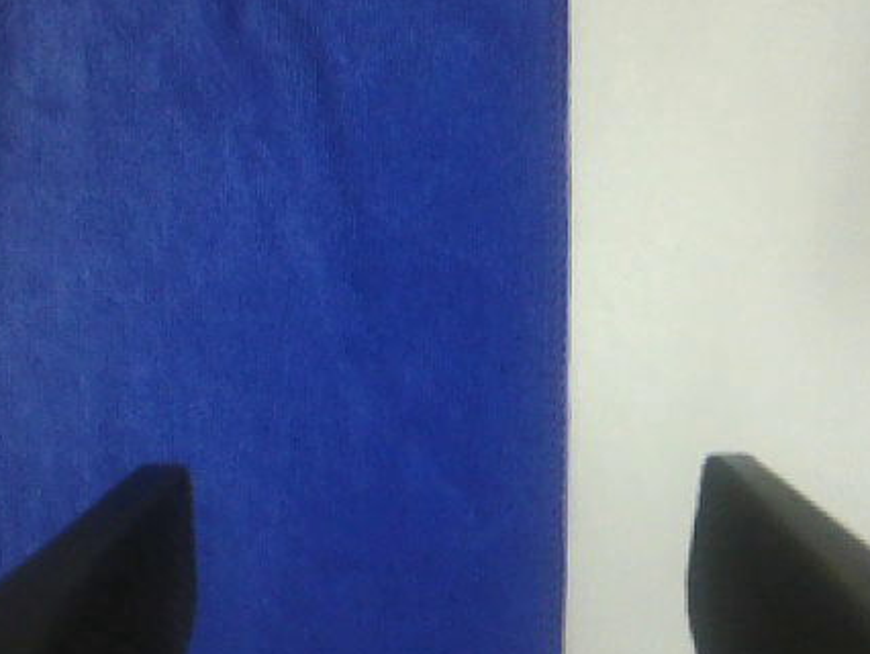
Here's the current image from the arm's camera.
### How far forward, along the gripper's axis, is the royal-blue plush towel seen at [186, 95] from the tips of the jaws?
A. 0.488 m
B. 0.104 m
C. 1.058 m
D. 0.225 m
D. 0.225 m

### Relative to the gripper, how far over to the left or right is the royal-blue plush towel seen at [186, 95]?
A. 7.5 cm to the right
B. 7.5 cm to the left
B. 7.5 cm to the left

